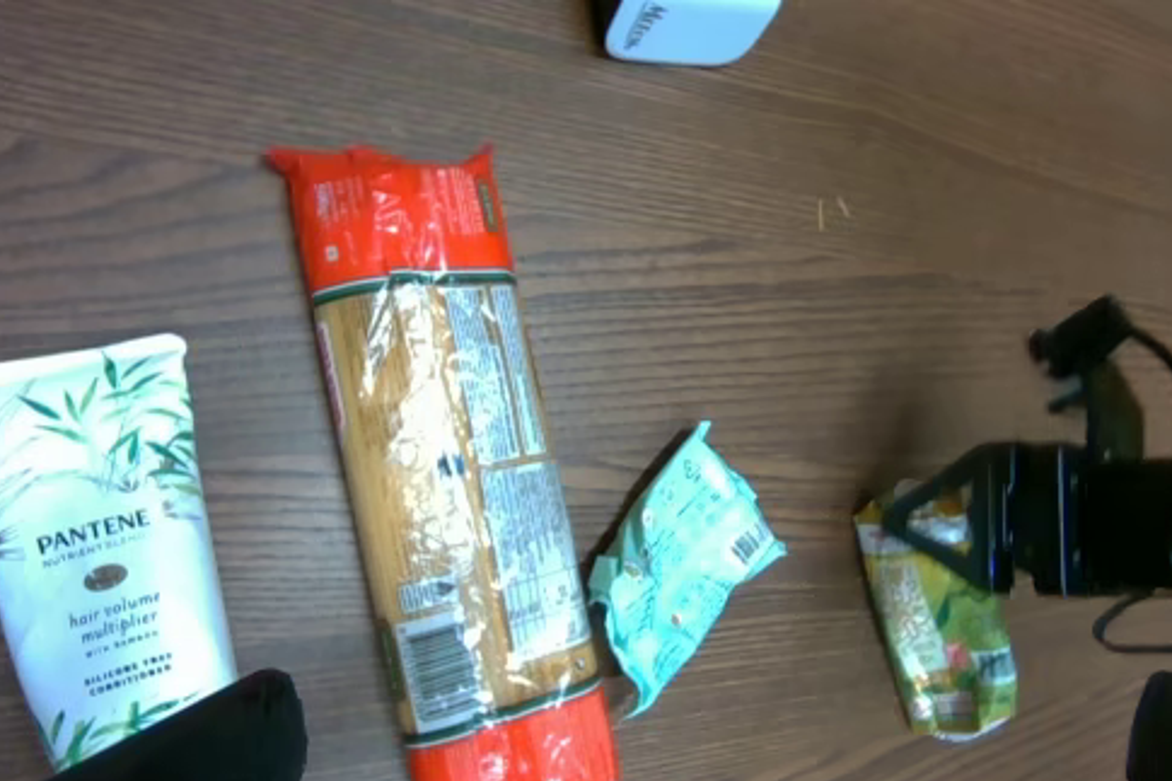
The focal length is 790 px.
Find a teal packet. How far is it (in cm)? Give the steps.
Position in the image: (692, 545)
Endpoints: (621, 526), (719, 612)
Apparent size = sqrt((719 - 621)^2 + (612 - 526)^2) = 130 px
Actual size ≈ 6.5 cm
Depth = focal length * actual size / apparent size = 790 * 6.5 / 130 = 39.5 cm
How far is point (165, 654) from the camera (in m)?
0.26
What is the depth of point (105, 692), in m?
0.26
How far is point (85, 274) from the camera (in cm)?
29.2
